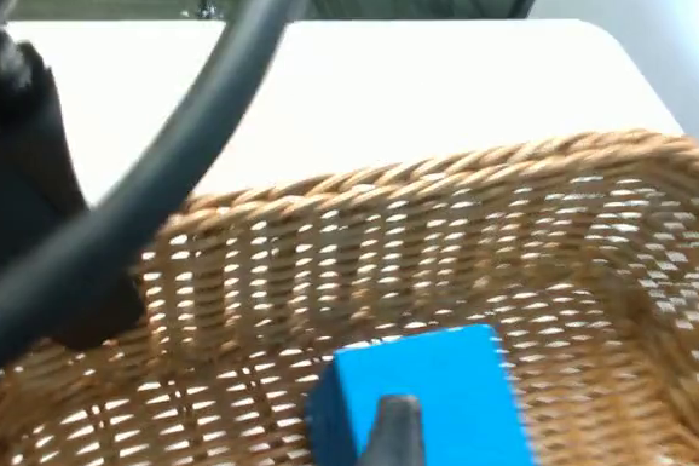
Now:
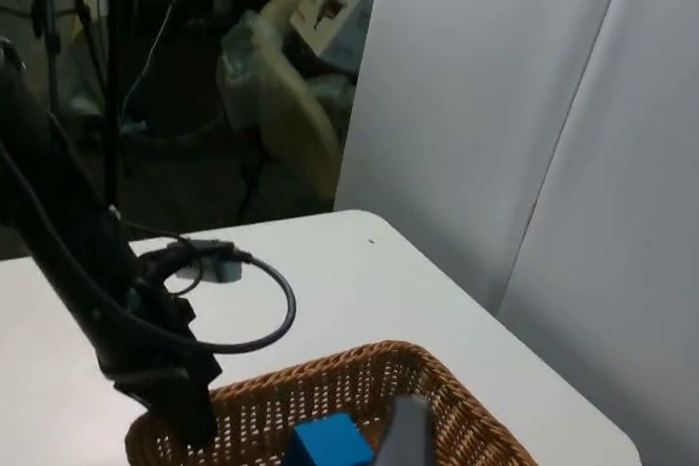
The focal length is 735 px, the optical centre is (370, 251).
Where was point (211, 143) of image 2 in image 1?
out of view
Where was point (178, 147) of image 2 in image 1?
out of view
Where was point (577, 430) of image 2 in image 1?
out of view
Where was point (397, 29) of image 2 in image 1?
out of view
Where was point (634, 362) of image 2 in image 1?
out of view
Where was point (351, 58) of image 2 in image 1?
out of view
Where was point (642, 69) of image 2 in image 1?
out of view
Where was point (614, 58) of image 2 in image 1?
out of view
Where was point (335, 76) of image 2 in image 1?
out of view
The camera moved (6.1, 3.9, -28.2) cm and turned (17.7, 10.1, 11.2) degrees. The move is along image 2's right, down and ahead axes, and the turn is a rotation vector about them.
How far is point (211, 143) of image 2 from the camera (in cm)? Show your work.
Same point in image 1: out of view, so can't triangulate
Depth: about 289.5 cm
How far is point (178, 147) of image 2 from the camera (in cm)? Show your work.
Same point in image 1: out of view, so can't triangulate
Depth: about 281.2 cm
